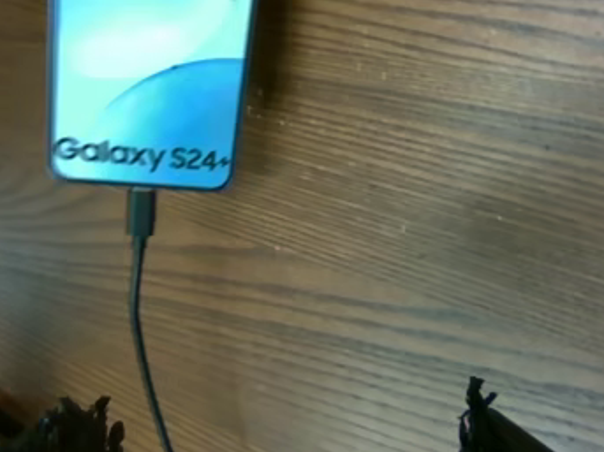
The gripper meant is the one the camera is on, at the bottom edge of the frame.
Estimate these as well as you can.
Query: left or right to line up w/ the phone at pixel (148, 36)?
Result: left
Query: How deep is the phone at pixel (148, 36) relative to the fingertips, in the gripper's pointing direction? [cm] Roughly is fine. Number only.
Result: 15
Query: wrist view, how much up or down to line the jaws with the phone at pixel (148, 36)? [cm] Roughly is fine. Number only. Use signs: + is down.
Result: -5
